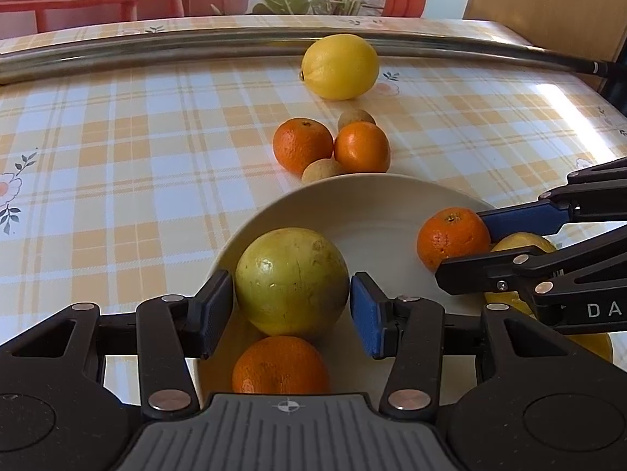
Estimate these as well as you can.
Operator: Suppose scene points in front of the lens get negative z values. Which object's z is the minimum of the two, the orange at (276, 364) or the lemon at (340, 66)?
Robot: the lemon
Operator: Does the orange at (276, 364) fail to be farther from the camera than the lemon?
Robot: yes
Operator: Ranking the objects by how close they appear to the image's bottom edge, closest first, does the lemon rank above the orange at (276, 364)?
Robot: no
